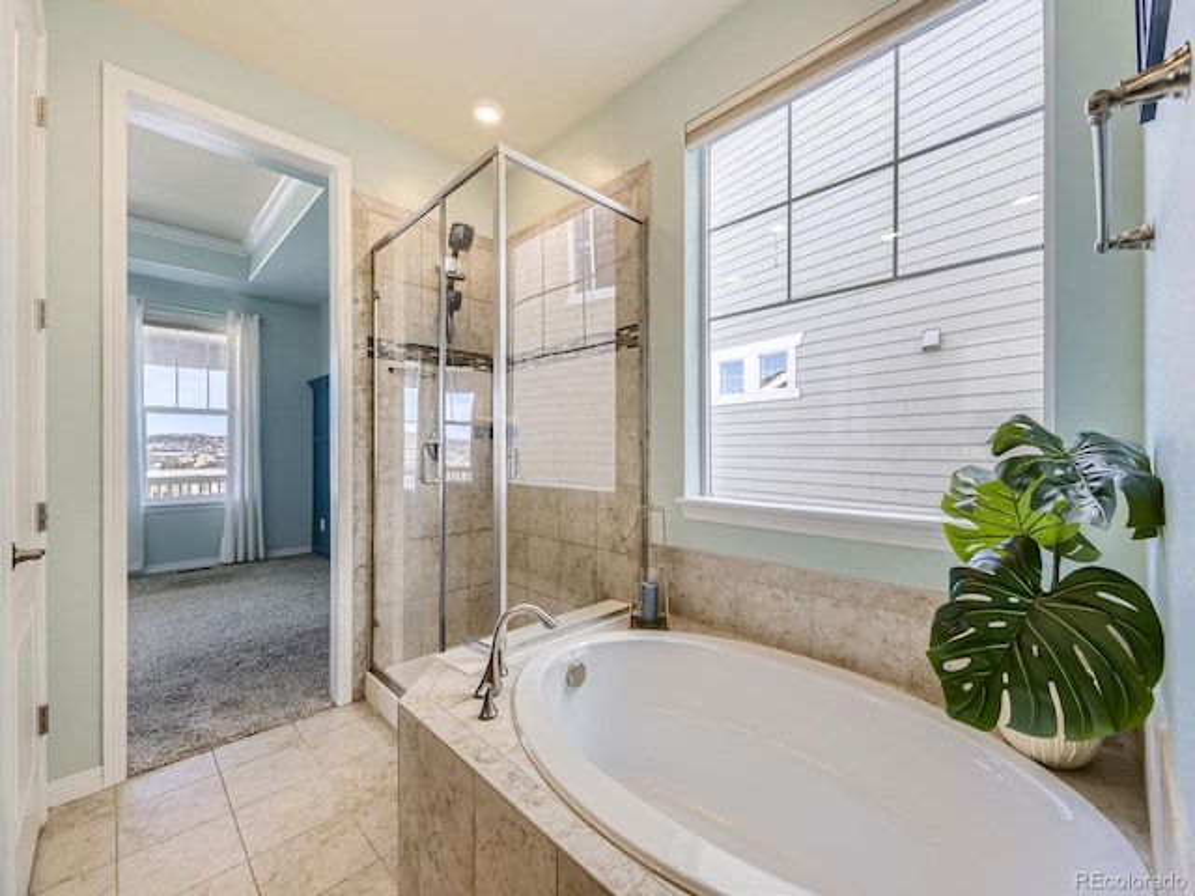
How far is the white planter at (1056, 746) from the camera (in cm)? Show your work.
Edges: (998, 731), (1102, 744)
Real size ≈ 21.7 cm
Apparent size = √((1102 − 998)² + (744 − 731)²) = 105 px
Focal length ≈ 510 px
Distance = focal length × real size / apparent size = 510 × 21.7 / 105 = 105.4 cm
